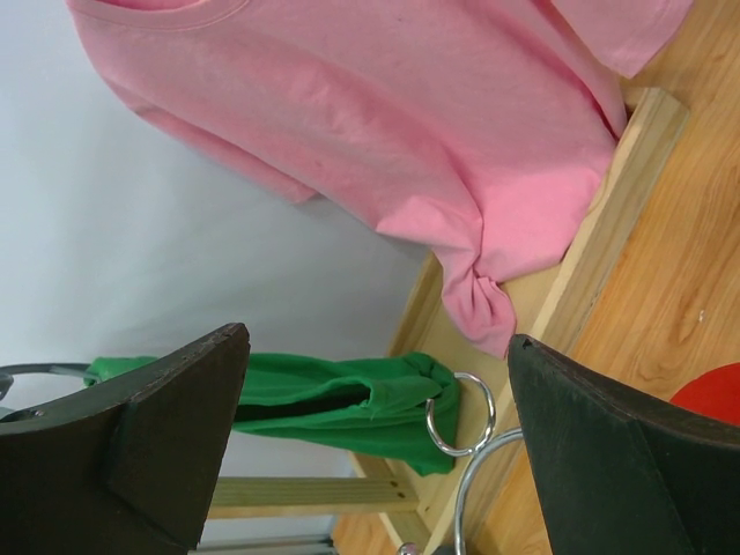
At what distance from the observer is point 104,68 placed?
0.40 metres

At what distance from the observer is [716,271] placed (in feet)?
1.21

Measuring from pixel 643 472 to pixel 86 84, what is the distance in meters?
0.57

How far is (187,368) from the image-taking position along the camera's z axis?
0.10 meters

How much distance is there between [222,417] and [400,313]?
0.60 m

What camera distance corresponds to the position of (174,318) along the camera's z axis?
0.58 m

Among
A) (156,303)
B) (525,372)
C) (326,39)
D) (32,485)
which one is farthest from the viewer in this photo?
(156,303)

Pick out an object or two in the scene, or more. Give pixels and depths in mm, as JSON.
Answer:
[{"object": "rack", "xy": [463, 414], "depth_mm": 565}]

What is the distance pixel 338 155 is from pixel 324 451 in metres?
0.49

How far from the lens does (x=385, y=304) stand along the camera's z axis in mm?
702

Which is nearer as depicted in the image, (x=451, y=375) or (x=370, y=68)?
(x=370, y=68)

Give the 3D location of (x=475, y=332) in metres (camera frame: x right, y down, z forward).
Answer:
(0.118, 0.061, 0.543)

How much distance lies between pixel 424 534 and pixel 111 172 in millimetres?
570

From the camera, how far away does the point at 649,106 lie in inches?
15.49

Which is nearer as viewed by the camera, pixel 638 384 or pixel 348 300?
pixel 638 384

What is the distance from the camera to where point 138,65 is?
39.3 cm

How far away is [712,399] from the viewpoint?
0.14m

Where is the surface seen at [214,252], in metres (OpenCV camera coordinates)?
(-0.206, -0.037, 0.572)
